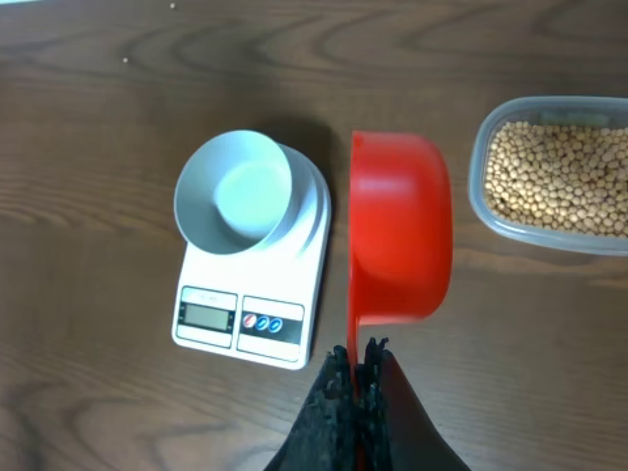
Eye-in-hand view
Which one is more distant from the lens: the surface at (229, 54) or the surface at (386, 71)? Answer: The surface at (229, 54)
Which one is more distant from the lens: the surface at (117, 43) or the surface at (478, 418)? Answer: The surface at (117, 43)
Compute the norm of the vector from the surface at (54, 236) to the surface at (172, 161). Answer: 189 mm
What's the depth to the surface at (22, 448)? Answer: 511 mm
